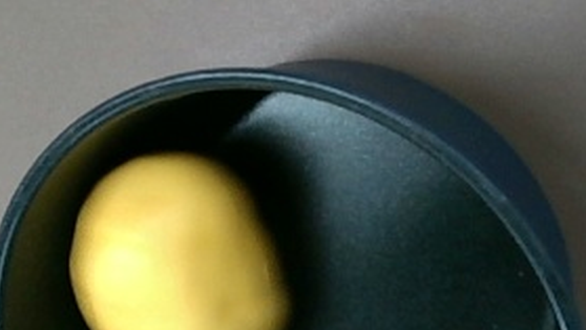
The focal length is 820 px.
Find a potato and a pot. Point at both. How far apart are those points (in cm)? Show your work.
Potato: pixel (179, 276), depth ≈ 24.0 cm
Pot: pixel (431, 259), depth ≈ 26.7 cm
Difference in the image plane ≈ 8.0 cm
Depth difference = 26.7 - 24.0 = 2.7 cm
Straight-line distance = sqrt(difference in the image plane^2 + depth difference^2) = sqrt(8.0^2 + 2.7^2) = 8.4 cm
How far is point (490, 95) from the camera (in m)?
0.261
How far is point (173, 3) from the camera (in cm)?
29.6
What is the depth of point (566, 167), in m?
0.256
